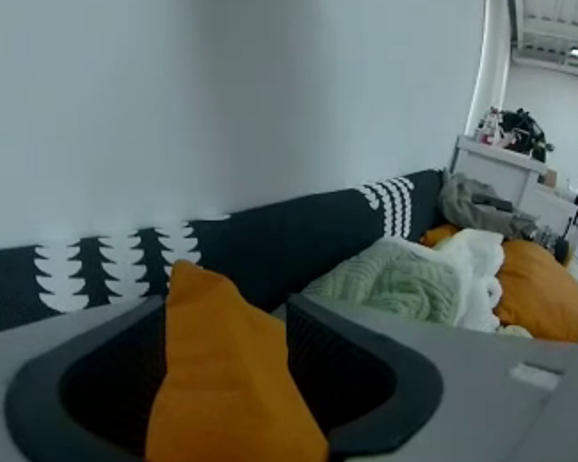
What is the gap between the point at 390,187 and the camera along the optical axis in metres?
0.692

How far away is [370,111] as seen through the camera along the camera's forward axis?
56.7cm

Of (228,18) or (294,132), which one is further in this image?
(294,132)

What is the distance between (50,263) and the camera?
196mm

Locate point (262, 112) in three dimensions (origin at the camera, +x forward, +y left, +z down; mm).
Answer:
(352, 34, -166)

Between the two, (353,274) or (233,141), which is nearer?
(233,141)

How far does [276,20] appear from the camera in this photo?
295 mm

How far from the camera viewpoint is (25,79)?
13.4cm

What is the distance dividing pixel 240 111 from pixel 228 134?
0.118 ft

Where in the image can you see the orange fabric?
(230,430)

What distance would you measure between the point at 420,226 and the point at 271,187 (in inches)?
24.03

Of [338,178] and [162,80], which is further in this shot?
[338,178]

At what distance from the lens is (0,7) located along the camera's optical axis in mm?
86

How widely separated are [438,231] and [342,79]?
67.0 cm

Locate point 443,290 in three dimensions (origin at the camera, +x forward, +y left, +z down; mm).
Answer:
(429, -250, 102)

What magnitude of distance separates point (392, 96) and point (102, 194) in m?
0.672

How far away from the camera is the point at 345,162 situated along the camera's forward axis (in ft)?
1.876

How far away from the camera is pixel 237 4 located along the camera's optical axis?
0.245 m
